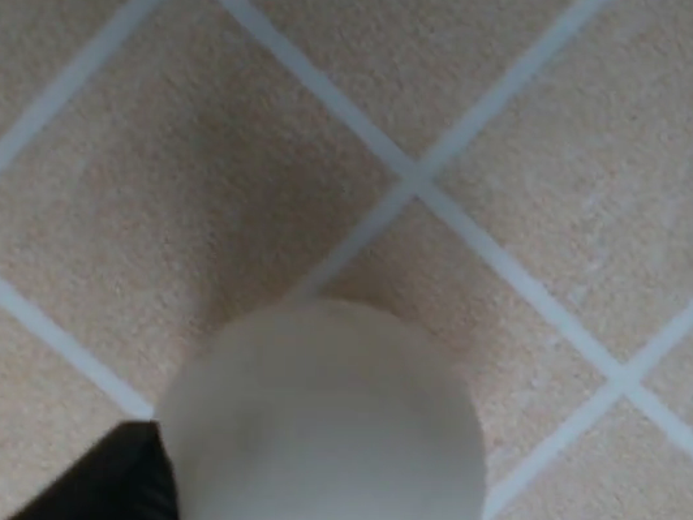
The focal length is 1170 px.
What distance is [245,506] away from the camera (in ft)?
0.393

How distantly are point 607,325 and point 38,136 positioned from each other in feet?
0.248

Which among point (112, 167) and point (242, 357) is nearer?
point (242, 357)

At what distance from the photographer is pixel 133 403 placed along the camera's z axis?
156mm

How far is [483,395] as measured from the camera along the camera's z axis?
0.155m

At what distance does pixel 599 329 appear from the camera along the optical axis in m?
0.152

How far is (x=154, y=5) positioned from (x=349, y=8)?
2.3 centimetres

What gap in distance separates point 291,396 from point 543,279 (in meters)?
0.044

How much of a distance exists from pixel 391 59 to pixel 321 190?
1.9cm

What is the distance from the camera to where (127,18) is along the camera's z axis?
14.2cm

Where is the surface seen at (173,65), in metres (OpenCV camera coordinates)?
(-0.021, -0.024, 0.144)

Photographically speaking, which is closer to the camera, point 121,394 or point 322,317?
point 322,317

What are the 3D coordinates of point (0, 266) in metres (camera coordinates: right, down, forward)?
(-0.043, 0.001, 0.151)

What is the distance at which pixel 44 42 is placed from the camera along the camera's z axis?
0.143 meters

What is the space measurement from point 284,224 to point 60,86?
0.104ft

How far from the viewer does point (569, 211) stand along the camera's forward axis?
0.148 m

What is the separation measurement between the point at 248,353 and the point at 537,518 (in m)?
0.056

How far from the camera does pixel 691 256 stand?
149 millimetres

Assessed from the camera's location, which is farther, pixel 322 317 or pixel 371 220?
pixel 371 220

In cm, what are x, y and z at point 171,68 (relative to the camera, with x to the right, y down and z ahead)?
(-2.1, -2.3, 14.4)

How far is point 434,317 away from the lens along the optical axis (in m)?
0.152
